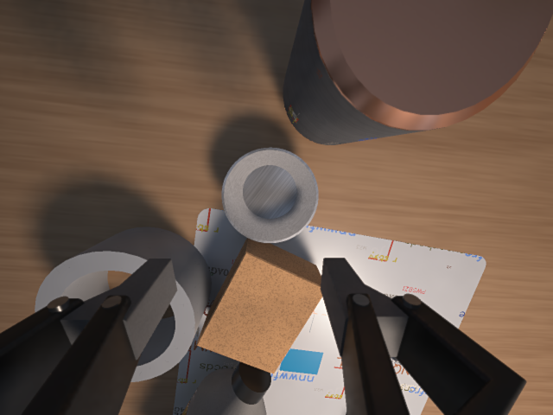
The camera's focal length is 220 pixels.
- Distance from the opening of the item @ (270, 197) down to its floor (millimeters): 22
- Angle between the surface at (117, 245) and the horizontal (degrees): 90
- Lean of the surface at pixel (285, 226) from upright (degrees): 27
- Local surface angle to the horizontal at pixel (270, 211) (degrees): 0
